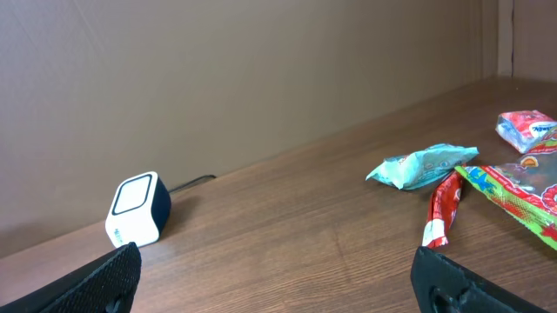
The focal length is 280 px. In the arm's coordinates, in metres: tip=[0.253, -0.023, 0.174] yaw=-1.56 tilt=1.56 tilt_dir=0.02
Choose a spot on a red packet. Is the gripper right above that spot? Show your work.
Red packet: pixel (446, 196)
Going straight down, the gripper lands: below the picture
Gap right in the picture ≈ 0.152 m
Gap up in the picture ≈ 0.212 m
Picture right, in the arm's axes = (cos(yaw), sin(yaw)) = (cos(-1.56), sin(-1.56)) = (0.011, -1.000)
Picture up, in the arm's axes = (-sin(yaw), cos(yaw)) = (1.000, 0.011)
Move = gap right × picture right + gap up × picture up = 0.152 × (0.011, -1.000) + 0.212 × (1.000, 0.011) = (0.214, -0.150) m
Target = tip + move = (0.253, -0.023) + (0.214, -0.150) = (0.467, -0.173) m
Length of the move = √(0.214² + (-0.150)²) = 0.261 m
Lined up (within 0.02 m)? 0.261 ≥ 0.02, so no
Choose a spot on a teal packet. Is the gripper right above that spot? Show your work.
Teal packet: pixel (411, 170)
Going straight down, the gripper lands: below the picture
Gap right in the picture ≈ 0.128 m
Gap up in the picture ≈ 0.246 m
Picture right, in the arm's axes = (cos(yaw), sin(yaw)) = (cos(-1.56), sin(-1.56)) = (0.011, -1.000)
Picture up, in the arm's axes = (-sin(yaw), cos(yaw)) = (1.000, 0.011)
Move = gap right × picture right + gap up × picture up = 0.128 × (0.011, -1.000) + 0.246 × (1.000, 0.011) = (0.247, -0.125) m
Target = tip + move = (0.253, -0.023) + (0.247, -0.125) = (0.500, -0.148) m
Length of the move = √(0.247² + (-0.125)²) = 0.277 m
Lined up (within 0.02 m)? 0.277 ≥ 0.02, so no
